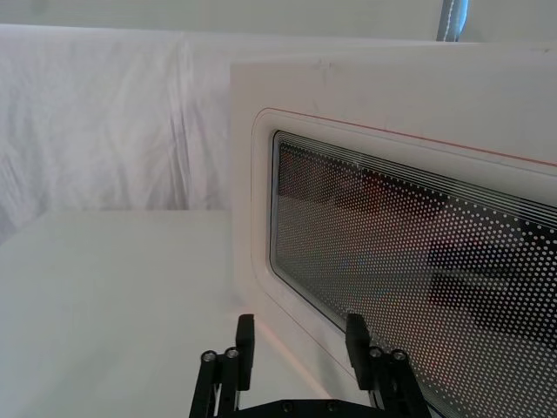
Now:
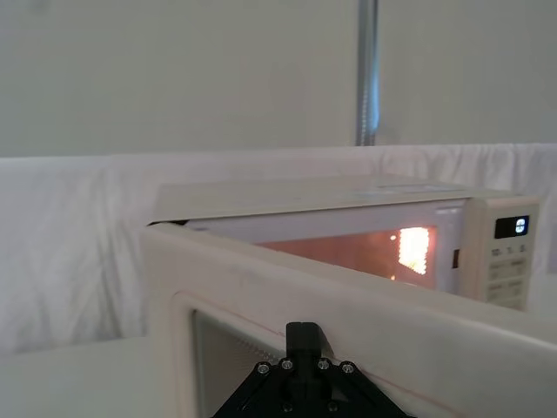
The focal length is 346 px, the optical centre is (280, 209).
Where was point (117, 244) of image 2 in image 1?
[187, 123]
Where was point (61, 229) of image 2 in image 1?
[138, 103]
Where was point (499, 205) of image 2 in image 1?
out of view
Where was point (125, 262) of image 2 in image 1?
[195, 142]
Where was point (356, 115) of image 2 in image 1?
[441, 13]
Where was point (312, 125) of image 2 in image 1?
[390, 23]
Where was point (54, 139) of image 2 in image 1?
[128, 21]
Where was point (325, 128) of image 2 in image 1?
[404, 27]
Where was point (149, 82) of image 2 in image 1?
out of view
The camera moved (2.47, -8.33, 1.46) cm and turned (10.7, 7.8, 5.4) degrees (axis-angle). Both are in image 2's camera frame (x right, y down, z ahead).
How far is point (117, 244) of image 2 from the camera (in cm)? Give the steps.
In image 1: (187, 123)
Lens distortion: small
With the camera's turn undone = (187, 123) rotated by (-10.7, -7.8, -5.4) degrees = (133, 198)
Parallax in y = 198 - 244 = -46 px
Pixels from centre = 198 - 209 = -11 px
Depth = (focal length * move down - pixels from centre * move ahead) / parallax = (346 * (-8.33) - (-11) * 1.46) / (-46) = (-2882.18 - (-16.06)) / (-46) = -2866.12 / (-46) = 62.3 cm
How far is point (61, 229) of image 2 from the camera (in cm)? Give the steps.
In image 1: (138, 103)
Lens distortion: small
With the camera's turn undone = (138, 103) rotated by (-10.7, -7.8, -5.4) degrees = (79, 182)
Parallax in y = 182 - 229 = -47 px
Pixels from centre = 182 - 209 = -27 px
Depth = (focal length * move down - pixels from centre * move ahead) / parallax = (346 * (-8.33) - (-27) * 1.46) / (-47) = (-2882.18 - (-39.42)) / (-47) = -2842.76 / (-47) = 60.5 cm
